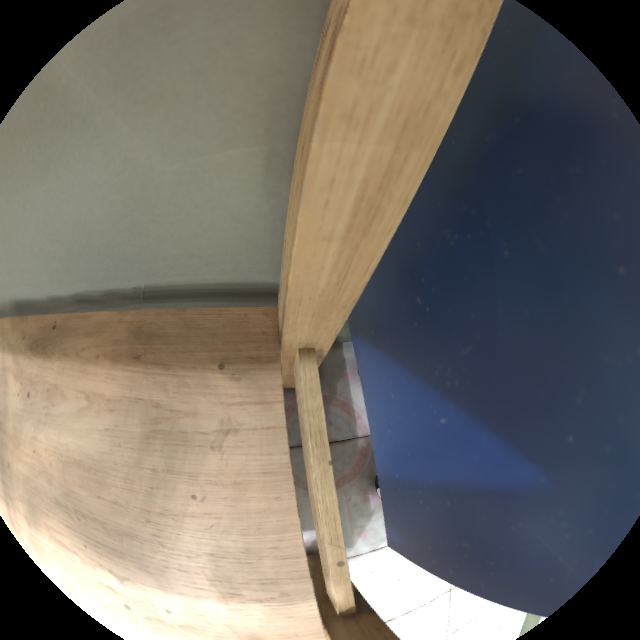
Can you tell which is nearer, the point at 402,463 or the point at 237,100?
the point at 237,100

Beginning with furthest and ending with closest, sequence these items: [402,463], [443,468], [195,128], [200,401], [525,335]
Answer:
[402,463]
[200,401]
[443,468]
[195,128]
[525,335]

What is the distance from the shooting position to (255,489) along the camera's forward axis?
18.2 cm

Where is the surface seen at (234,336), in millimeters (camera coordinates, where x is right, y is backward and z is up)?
(-106, -266, -20)

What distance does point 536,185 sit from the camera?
0.082 m

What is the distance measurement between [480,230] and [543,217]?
6.0 cm

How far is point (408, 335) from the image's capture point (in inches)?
10.05

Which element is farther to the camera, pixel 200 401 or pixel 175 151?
pixel 200 401

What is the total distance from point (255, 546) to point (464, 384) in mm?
267

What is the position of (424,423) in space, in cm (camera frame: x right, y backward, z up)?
(11.7, -21.6, -11.6)

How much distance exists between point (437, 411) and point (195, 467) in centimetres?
26.1

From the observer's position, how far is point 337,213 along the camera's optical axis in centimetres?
12.7

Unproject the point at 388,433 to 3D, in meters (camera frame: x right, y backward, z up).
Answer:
(0.100, -0.290, -0.165)

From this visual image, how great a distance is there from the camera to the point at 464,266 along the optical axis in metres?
0.166

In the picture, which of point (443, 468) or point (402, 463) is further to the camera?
point (402, 463)

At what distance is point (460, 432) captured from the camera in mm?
163

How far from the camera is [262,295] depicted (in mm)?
377

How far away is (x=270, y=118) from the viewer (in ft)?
0.471

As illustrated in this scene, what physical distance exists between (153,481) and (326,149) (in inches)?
12.89

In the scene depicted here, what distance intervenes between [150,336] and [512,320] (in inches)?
14.97

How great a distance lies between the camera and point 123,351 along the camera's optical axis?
218 mm

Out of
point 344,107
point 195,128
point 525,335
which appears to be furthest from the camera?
point 195,128

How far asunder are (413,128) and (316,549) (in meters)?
0.627
